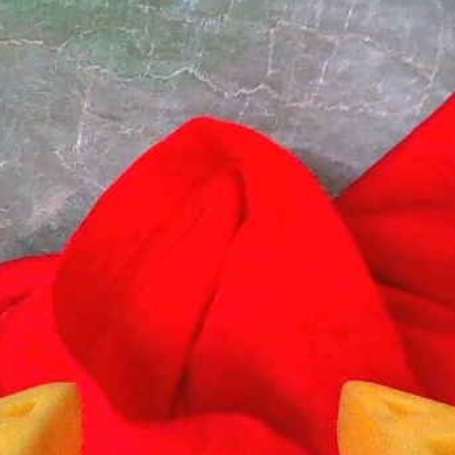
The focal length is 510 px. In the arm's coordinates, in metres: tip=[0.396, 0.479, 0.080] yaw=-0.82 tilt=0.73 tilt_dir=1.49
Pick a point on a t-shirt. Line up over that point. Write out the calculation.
T-shirt: at (215, 296)
Where the gripper would land: (275, 372)
Gap right in the picture ≈ -0.017 m
Gap up in the picture ≈ 0.016 m
Picture right, in the arm's axes = (cos(yaw), sin(yaw)) = (cos(-0.82), sin(-0.82)) = (0.682, -0.731)
Picture up, in the arm's axes = (-sin(yaw), cos(yaw)) = (0.731, 0.682)
Move = gap right × picture right + gap up × picture up = -0.017 × (0.682, -0.731) + 0.016 × (0.731, 0.682) = (0.000, 0.023) m
New position = tip + move = (0.396, 0.479) + (0.000, 0.023) = (0.396, 0.502) m
Length of the move = √(0.000² + 0.023²) = 0.023 m
Already lined up (within 0.02 m)? 0.023 ≥ 0.02, so no
